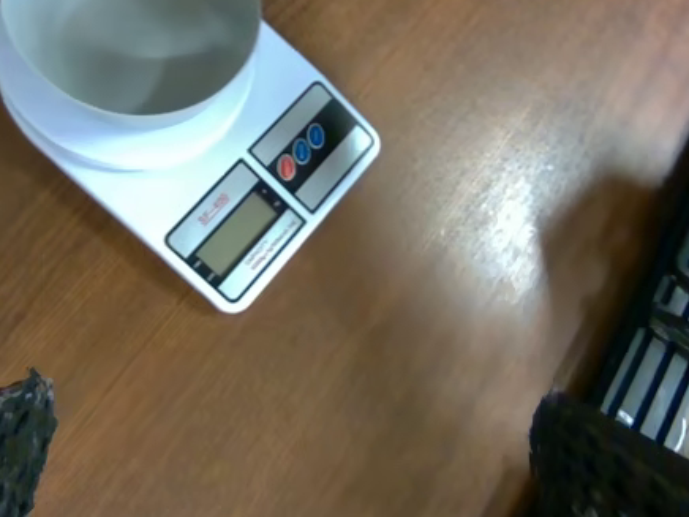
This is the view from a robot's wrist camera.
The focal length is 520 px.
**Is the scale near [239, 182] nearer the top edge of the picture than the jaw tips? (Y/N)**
Y

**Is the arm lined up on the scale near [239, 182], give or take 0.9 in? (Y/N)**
N

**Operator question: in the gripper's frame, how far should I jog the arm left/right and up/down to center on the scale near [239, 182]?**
left 0.036 m, down 0.036 m

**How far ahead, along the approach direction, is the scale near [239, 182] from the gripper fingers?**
0.217 m

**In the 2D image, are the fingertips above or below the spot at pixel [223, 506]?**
above

